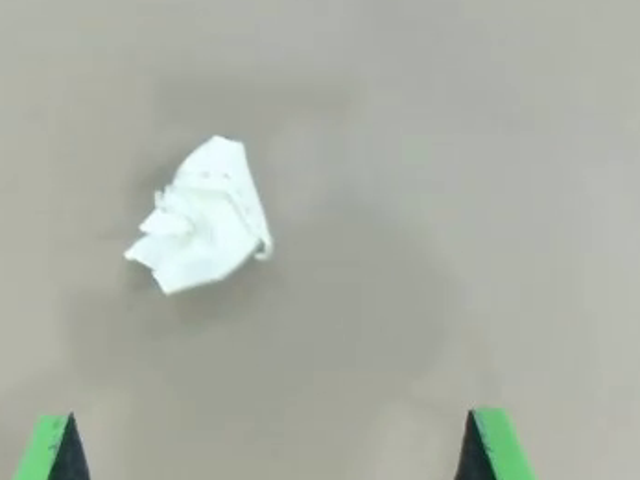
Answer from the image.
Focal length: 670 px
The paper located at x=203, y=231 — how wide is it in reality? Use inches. Around 1.9 inches, I'd say.
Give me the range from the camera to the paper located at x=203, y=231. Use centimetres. The camera is 27.0 centimetres from the paper located at x=203, y=231.
